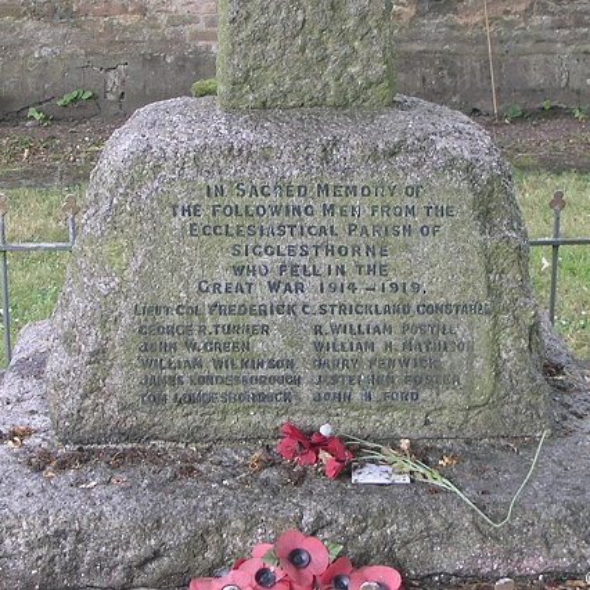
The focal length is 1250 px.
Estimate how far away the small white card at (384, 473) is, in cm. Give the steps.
Endpoints: (351, 473), (409, 475)
Actual size ≈ 15.6 cm
Apparent size = √((409 - 351)² + (475 - 473)²) = 58 px
Distance = focal length × actual size / apparent size = 1250 × 15.6 / 58 = 336.2 cm
